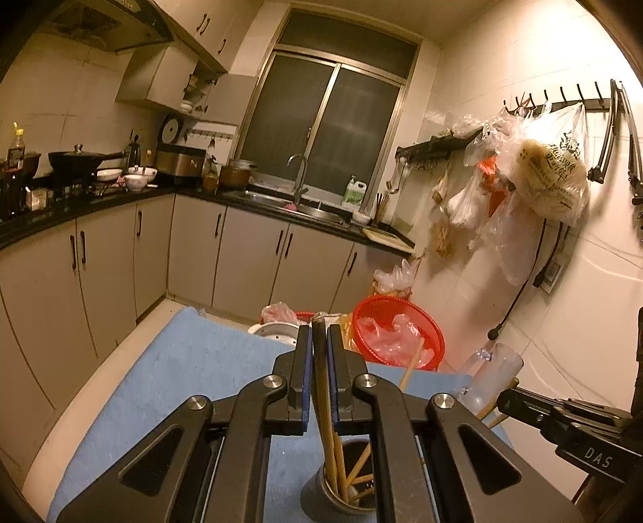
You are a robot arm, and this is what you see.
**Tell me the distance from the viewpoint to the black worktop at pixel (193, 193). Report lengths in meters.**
Maybe 1.233 meters.

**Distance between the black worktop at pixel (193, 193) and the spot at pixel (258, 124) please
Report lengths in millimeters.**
The distance is about 855 millimeters.

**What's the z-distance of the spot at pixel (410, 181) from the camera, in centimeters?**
Maybe 156.6 centimeters.

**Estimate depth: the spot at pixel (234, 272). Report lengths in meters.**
It's about 1.414 meters away.

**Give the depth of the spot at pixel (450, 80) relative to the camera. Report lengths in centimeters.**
Approximately 114.9 centimeters.

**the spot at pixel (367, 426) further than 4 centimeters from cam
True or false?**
true

